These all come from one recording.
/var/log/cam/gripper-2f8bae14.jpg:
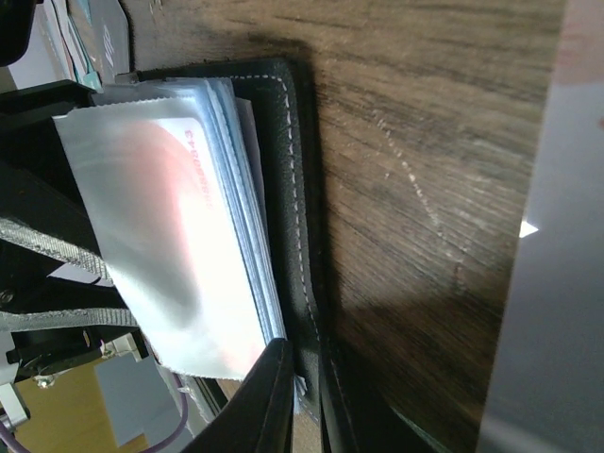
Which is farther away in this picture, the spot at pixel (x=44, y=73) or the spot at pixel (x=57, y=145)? The spot at pixel (x=44, y=73) lies farther out.
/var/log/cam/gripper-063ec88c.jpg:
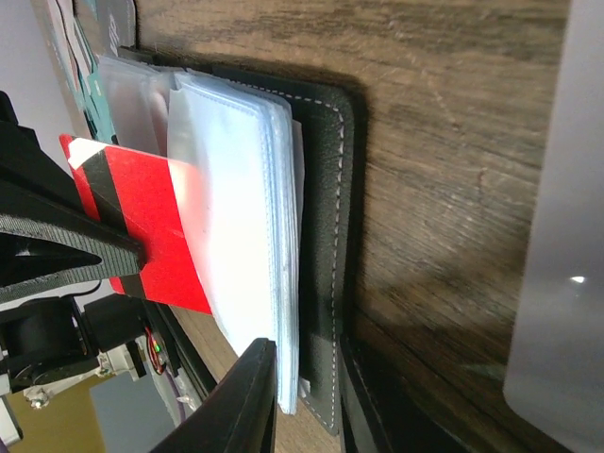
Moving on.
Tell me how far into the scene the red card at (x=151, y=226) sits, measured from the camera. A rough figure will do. I'd say 0.14 m.
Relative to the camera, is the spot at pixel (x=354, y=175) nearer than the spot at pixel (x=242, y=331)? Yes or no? Yes.
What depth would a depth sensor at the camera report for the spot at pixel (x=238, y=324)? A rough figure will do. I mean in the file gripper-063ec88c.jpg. It's 0.13 m away.
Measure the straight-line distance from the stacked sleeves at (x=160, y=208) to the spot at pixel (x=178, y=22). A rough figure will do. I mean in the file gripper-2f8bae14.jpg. roughly 0.06 m
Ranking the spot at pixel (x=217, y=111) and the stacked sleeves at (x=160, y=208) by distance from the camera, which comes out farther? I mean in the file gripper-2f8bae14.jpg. The stacked sleeves at (x=160, y=208) is the more distant one.
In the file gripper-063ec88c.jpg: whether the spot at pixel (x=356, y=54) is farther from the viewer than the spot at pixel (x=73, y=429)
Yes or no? No.
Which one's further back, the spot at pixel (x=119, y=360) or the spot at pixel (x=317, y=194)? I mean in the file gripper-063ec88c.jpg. The spot at pixel (x=119, y=360) sits farther back.
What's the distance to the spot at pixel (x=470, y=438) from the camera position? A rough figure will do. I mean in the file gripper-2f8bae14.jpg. The spot at pixel (x=470, y=438) sits about 0.06 m away.
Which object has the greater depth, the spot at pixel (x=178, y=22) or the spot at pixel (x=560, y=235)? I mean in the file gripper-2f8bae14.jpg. The spot at pixel (x=178, y=22) is more distant.
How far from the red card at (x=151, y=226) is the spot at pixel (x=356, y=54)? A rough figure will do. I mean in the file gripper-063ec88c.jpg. About 0.11 m apart.
